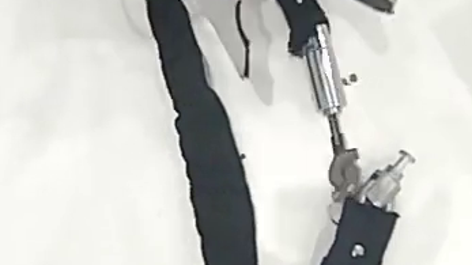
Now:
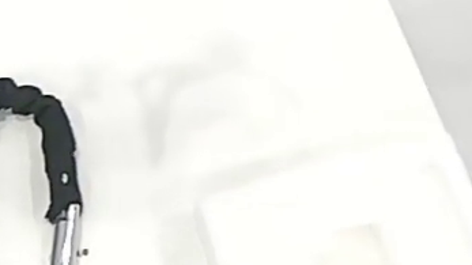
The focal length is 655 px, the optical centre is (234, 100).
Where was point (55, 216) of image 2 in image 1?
[301, 46]
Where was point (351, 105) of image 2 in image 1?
out of view
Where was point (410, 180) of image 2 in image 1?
out of view
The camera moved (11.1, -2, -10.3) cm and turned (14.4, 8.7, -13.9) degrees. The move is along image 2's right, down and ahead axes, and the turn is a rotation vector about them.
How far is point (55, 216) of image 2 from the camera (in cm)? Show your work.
Match in image 1: (301, 46)
Lens distortion: small
With the camera's turn undone = (301, 46) rotated by (-14.4, -8.7, 13.9) degrees = (193, 216)
Disparity in x = 193 - 55 = 138 px
Pixels from centre = 193 - 234 = -41 px
Depth = (focal length * move right - pixels from centre * move ahead) / disparity = (655 * 11.1 - (-41) * (-10.3)) / 138 = (7270.5 - 422.3) / 138 = 6848.2 / 138 = 49.6 cm
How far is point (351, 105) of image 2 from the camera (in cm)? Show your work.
Match in image 1: out of view, so can't triangulate
Depth by eye ~ 55.0 cm
